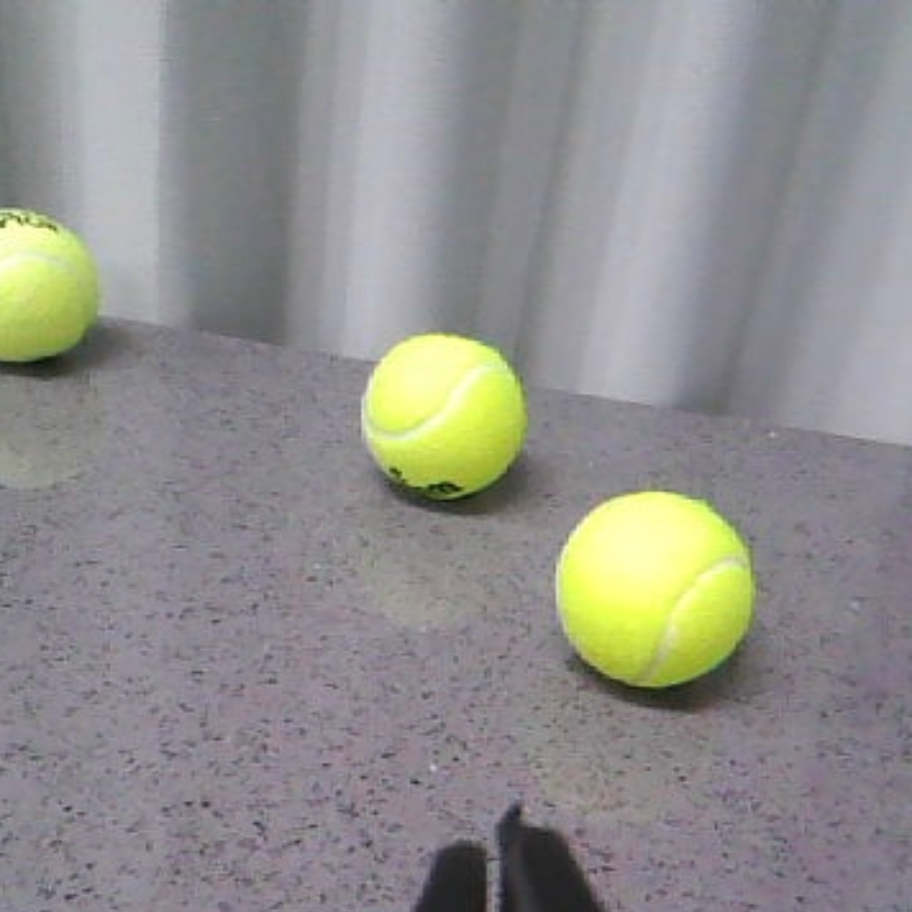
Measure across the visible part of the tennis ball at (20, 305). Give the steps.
Real size: about 6.5 cm
Edge pixels: (1, 208), (31, 359)
Size in the image = sqrt((31 - 1)^2 + (359 - 208)^2) = 154 px
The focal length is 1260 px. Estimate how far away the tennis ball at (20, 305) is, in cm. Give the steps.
Depth = focal length * real size / size in the image = 1260 * 6.5 / 154 = 53.2 cm
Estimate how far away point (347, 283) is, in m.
0.647
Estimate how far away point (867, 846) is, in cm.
38.4
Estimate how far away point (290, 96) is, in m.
0.612
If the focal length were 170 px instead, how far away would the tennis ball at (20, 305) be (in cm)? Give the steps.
Depth = focal length * real size / size in the image = 170 * 6.5 / 154 = 7.2 cm
